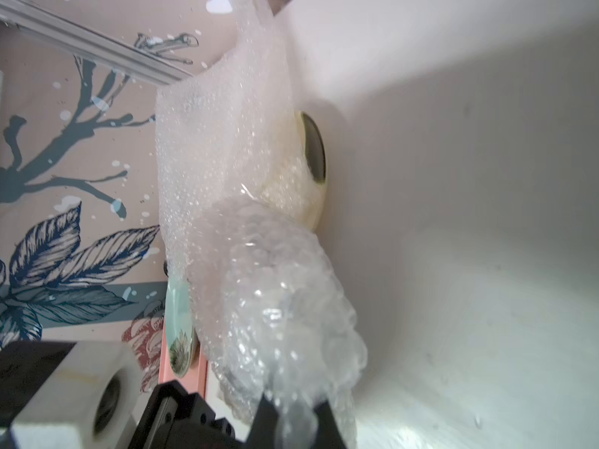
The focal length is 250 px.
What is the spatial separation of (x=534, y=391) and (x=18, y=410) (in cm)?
19.9

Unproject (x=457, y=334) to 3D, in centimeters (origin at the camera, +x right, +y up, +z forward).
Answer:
(8.7, -5.7, 14.2)

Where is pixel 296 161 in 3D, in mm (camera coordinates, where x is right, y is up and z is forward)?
(-3, 55, 235)

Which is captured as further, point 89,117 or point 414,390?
point 89,117

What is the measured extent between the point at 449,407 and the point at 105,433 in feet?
0.542

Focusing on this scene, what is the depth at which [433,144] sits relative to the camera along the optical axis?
0.527 ft

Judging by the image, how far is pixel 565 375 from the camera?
0.362 ft

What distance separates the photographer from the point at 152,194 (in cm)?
59.9

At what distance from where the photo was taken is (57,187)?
49.2cm

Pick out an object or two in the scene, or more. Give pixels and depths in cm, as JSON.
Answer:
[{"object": "cream plate", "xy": [310, 156], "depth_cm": 22.3}]

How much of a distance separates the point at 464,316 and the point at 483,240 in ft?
0.131

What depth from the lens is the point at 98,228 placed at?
541 mm

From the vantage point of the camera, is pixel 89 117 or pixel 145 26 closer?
pixel 145 26

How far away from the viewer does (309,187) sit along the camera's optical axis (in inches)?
8.83

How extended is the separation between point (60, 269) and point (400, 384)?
25.96 inches

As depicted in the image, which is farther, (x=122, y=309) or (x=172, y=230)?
(x=122, y=309)

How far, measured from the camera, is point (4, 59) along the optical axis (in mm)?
429

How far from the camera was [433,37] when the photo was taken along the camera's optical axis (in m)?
0.165
